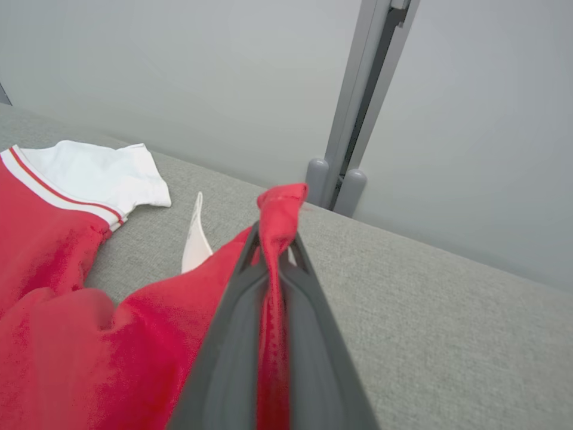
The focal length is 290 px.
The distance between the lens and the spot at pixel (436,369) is 7 in.
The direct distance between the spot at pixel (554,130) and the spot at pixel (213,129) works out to 21 in.
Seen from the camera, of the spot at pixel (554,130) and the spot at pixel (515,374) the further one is the spot at pixel (554,130).
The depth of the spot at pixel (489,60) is 14 in.
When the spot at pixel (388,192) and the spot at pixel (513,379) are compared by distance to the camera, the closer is the spot at pixel (513,379).
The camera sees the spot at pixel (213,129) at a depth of 23 in.
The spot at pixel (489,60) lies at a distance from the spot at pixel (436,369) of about 14 in.
